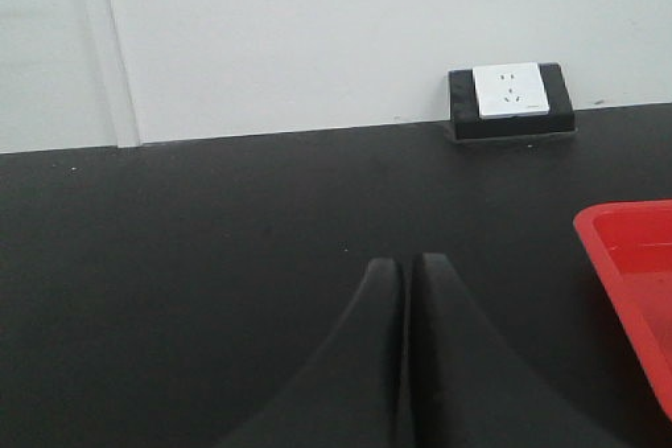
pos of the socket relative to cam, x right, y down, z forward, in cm (12.6, -6.1, 83.0)
